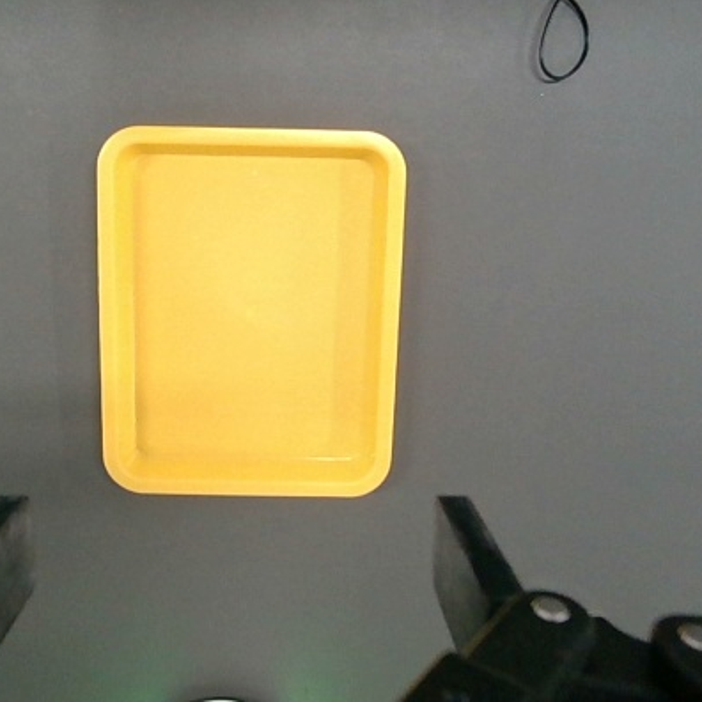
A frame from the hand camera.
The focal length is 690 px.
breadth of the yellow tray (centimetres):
26.7
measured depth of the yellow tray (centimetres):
63.8
